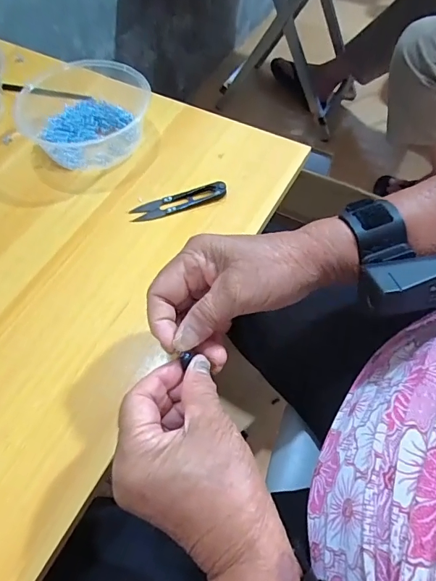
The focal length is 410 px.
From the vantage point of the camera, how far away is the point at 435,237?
283 millimetres

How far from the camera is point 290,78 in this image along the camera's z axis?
1.24 metres

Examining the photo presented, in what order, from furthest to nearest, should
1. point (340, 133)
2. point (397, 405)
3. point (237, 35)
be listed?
point (237, 35) → point (340, 133) → point (397, 405)

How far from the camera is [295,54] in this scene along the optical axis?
1.08 m

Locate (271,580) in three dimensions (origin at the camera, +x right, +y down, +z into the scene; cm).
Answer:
(2.6, 14.1, 20.0)

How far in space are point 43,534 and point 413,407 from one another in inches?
10.37

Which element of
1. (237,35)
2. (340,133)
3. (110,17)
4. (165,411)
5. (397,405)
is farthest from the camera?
(237,35)

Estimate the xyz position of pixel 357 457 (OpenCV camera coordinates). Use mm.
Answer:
(89, 107, 264)

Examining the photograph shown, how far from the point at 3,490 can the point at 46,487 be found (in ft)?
0.11

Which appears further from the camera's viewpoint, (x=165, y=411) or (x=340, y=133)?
(x=340, y=133)

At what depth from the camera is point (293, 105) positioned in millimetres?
1279

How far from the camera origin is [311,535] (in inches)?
10.98

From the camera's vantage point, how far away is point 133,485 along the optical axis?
224 millimetres

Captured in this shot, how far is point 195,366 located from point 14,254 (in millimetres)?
240

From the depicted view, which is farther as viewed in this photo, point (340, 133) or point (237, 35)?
point (237, 35)

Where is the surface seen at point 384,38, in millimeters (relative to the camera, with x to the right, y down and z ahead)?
(443, -670, 1096)

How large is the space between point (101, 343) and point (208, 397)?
0.459 ft

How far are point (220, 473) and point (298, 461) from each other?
22.7cm

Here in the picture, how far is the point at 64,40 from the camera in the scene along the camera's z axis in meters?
0.78

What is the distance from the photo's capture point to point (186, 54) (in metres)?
1.26

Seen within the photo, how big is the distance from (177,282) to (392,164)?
106.6 cm

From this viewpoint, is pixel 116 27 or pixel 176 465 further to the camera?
pixel 116 27

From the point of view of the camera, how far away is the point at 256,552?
8.15 inches
